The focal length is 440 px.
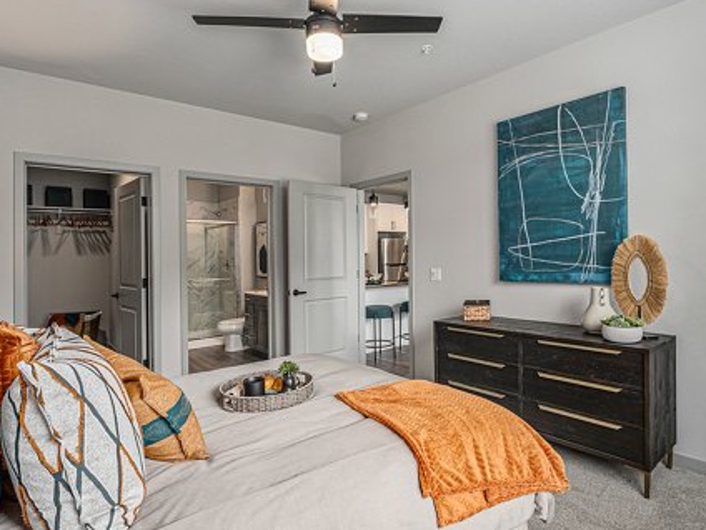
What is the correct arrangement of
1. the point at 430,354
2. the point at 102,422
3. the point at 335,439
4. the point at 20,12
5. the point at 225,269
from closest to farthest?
the point at 102,422
the point at 335,439
the point at 20,12
the point at 430,354
the point at 225,269

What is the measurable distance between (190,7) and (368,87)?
1.59 m

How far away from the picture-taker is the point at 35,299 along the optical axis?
18.7 ft

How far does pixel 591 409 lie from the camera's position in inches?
95.9

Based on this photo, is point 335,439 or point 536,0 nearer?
point 335,439

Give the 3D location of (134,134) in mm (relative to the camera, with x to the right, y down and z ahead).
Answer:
(-1928, -1168, 4110)

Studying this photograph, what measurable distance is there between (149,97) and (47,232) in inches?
105

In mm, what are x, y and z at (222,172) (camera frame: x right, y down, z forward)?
(-1285, -928, 4546)

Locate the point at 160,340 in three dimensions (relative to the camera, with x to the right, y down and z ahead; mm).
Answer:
(-1737, 692, 4221)

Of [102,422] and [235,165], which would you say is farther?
[235,165]

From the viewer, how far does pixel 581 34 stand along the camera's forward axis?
2.85 meters

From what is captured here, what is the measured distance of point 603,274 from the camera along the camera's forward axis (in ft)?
9.26

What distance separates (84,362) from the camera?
50.0 inches

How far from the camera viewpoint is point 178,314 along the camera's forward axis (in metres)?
4.34

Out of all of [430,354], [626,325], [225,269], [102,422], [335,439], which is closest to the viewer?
[102,422]

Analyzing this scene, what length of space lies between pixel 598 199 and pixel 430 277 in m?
1.69

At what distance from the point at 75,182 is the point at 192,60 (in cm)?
334

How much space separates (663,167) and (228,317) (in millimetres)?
5929

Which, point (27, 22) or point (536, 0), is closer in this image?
point (536, 0)

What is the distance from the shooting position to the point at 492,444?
156 cm

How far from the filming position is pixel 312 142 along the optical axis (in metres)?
5.15

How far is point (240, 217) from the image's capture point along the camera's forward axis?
6820 millimetres

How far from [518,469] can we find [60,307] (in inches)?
236
